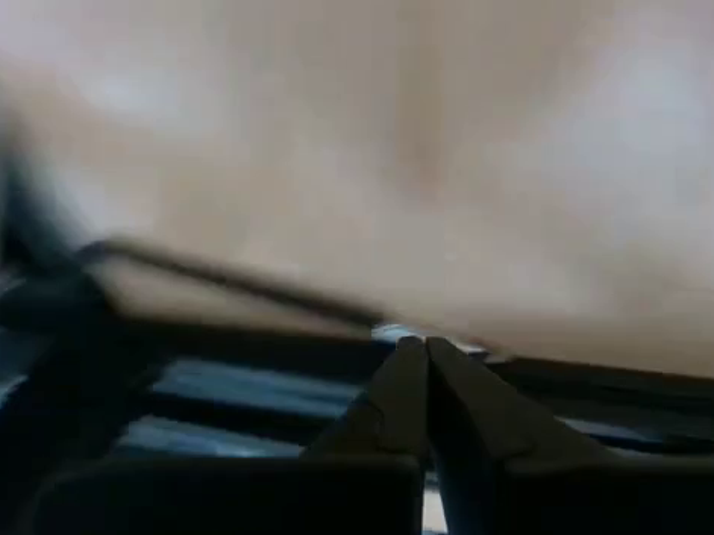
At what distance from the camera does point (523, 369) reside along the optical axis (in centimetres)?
16.1

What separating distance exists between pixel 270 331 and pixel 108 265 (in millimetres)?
64

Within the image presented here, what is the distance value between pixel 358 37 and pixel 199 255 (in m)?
0.09

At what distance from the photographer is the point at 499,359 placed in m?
0.16

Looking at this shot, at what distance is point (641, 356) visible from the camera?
0.15m

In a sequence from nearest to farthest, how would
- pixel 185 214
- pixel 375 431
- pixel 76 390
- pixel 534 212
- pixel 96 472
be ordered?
pixel 96 472 → pixel 375 431 → pixel 534 212 → pixel 185 214 → pixel 76 390

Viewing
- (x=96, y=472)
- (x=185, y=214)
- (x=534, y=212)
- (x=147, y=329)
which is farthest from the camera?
(x=147, y=329)

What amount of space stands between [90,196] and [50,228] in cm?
2.7

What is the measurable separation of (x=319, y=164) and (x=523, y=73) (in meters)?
0.05

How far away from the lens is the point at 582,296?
0.449 ft

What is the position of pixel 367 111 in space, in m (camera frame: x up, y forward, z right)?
(0.036, 0.113, 0.003)

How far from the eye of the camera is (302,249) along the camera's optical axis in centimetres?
15.1

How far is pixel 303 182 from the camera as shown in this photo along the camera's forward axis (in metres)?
0.13

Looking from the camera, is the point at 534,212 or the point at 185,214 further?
the point at 185,214

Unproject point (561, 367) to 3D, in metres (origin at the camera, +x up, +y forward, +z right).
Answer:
(-0.033, 0.159, 0.067)

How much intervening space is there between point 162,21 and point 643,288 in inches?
5.35

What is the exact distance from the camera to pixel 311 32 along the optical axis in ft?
0.34

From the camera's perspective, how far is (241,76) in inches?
4.52

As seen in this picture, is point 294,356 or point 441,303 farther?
point 294,356

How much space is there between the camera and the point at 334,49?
105 mm

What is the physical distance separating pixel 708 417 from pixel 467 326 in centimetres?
7.6

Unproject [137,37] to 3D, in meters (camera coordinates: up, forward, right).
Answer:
(0.053, 0.114, -0.050)

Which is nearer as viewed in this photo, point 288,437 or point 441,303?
point 441,303
